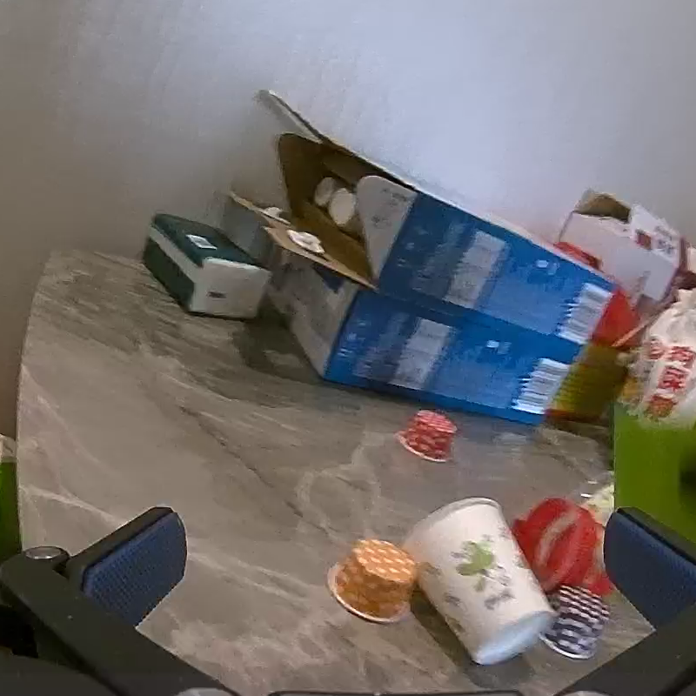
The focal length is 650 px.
- I'm curious how wide the white paper cup at 478,578 is. Tell me briefly.
- The white paper cup at 478,578 is roughly 0.058 metres across.
- I'd like the distance from the camera to the orange dotted cup at 376,578. Use a full sentence.
- The z-distance from the camera to the orange dotted cup at 376,578 is 0.346 metres.
- In three-dimensional space, how far apart are the orange dotted cup at 376,578 and the white paper cup at 478,578? Use a full sentence.
- Going straight from the orange dotted cup at 376,578 to the white paper cup at 478,578 covers 0.056 metres.
